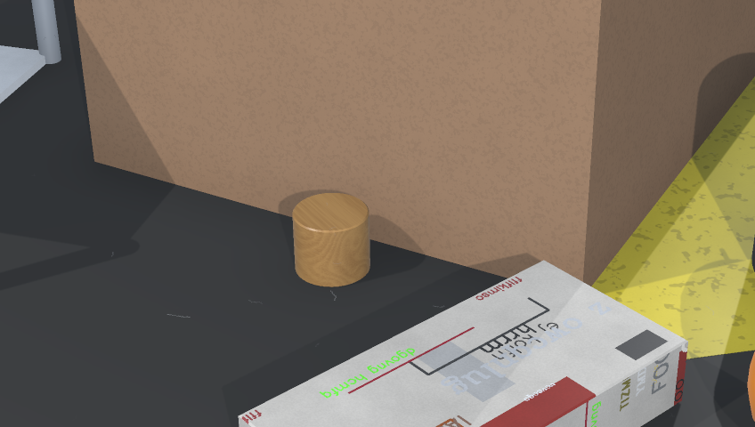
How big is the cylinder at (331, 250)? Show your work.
Physical size ≈ 4.8 cm
Opposite edges: (330, 193), (332, 286)
Apparent size = √((332 - 330)² + (286 - 193)²) = 93 px
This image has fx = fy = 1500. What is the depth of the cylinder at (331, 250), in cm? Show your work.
Depth = focal length · physical size / apparent size = 1500 · 4.8 / 93 = 77.4 cm
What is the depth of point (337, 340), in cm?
70.7
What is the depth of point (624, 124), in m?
0.73
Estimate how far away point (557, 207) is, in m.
0.71
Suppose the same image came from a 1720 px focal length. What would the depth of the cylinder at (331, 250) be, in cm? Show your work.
Depth = focal length · physical size / apparent size = 1720 · 4.8 / 93 = 88.8 cm
